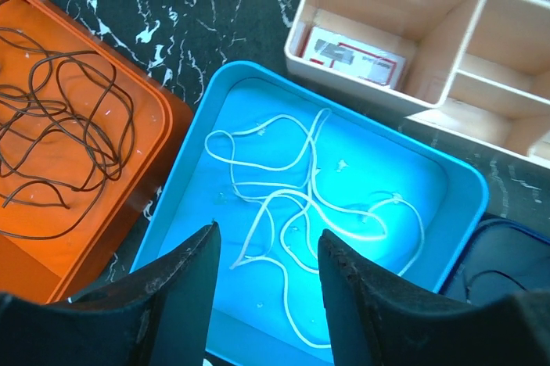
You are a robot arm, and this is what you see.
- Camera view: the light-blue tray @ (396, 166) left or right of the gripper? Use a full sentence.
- Compared with the jaws, the light-blue tray @ (396, 166) is off to the right.
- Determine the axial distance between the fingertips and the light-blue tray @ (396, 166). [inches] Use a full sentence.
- Only counting the approach direction, the light-blue tray @ (396, 166) is forward of the fingertip plane by 3.8in.
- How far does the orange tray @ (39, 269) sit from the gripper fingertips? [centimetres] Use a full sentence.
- From the end effector fingertips to the orange tray @ (39, 269) it is 23.5cm.
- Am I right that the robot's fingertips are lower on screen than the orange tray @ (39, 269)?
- No.
